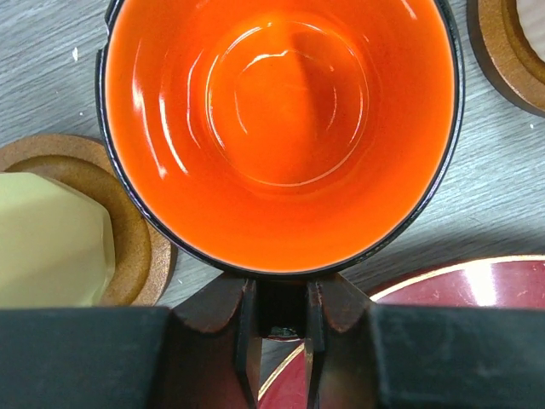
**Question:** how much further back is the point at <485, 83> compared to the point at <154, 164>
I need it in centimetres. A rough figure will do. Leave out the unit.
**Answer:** 7

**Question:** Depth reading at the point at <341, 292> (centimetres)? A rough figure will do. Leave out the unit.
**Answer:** 9

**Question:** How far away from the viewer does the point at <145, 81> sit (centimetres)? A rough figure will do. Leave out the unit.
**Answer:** 10

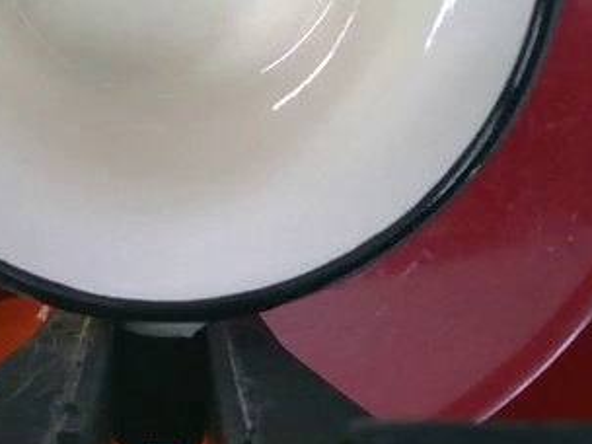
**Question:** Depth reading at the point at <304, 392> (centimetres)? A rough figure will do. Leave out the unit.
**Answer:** 9

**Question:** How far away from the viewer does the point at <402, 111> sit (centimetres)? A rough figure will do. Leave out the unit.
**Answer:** 11

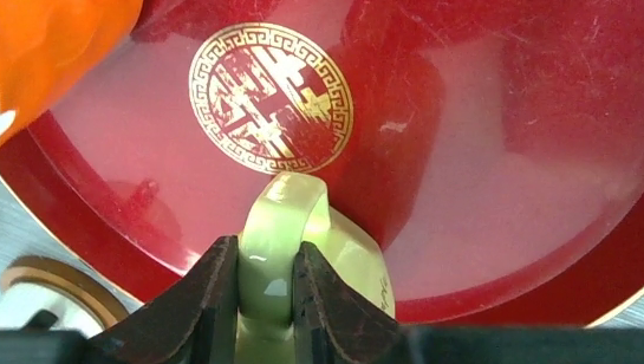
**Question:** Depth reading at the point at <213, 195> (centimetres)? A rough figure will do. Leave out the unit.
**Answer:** 25

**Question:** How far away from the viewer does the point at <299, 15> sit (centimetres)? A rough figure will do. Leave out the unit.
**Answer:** 18

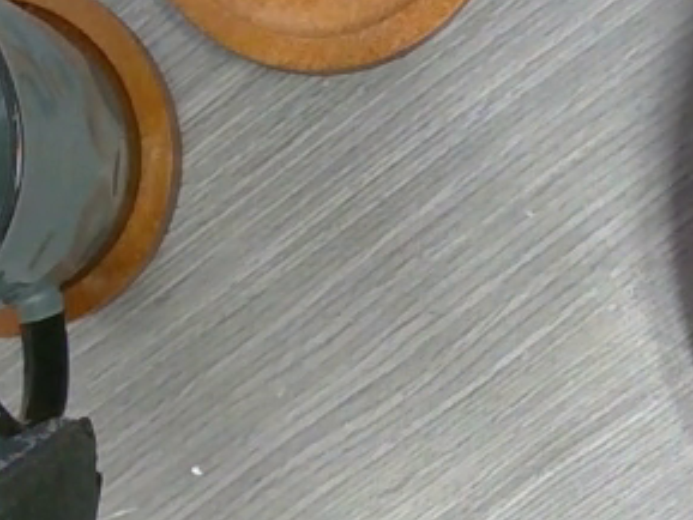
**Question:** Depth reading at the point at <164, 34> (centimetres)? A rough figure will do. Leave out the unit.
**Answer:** 32

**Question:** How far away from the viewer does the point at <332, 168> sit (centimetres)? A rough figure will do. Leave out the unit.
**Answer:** 31

